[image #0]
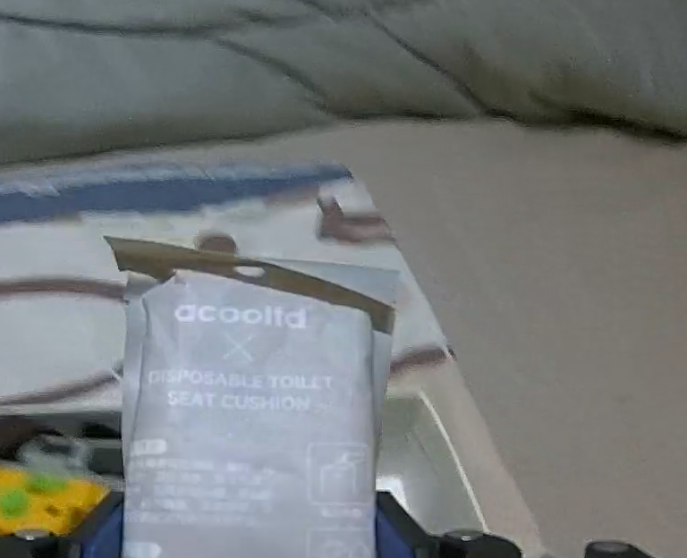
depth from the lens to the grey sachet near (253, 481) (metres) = 0.119
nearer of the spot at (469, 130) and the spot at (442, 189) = spot at (442, 189)
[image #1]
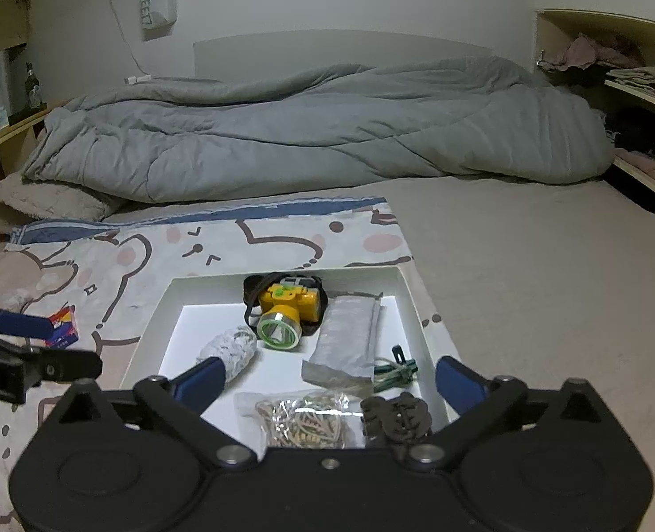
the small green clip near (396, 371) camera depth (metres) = 0.321
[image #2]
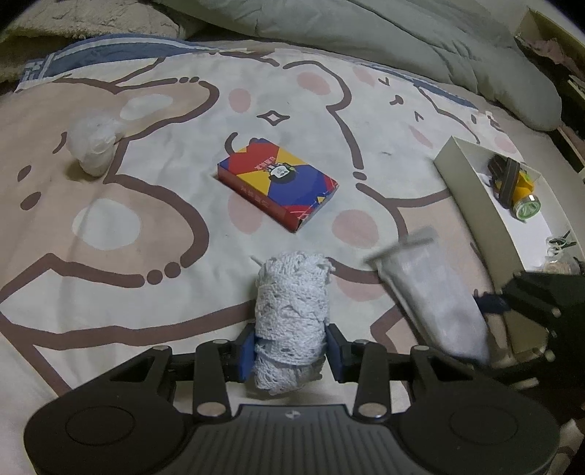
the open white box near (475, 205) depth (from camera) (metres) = 0.257
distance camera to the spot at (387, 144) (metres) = 0.301
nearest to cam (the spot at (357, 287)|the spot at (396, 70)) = spot at (357, 287)
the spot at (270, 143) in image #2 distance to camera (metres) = 0.240
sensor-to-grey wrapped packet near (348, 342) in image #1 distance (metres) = 0.356
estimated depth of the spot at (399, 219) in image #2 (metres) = 0.245
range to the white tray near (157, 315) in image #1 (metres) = 0.379
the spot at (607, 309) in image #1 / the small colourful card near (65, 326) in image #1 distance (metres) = 0.887
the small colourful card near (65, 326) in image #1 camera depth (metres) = 0.393
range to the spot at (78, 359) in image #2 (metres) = 0.123
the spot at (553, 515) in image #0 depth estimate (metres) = 0.289
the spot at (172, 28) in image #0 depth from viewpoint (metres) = 0.561
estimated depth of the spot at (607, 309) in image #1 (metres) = 0.403
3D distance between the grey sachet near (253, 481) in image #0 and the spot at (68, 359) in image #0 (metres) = 0.244
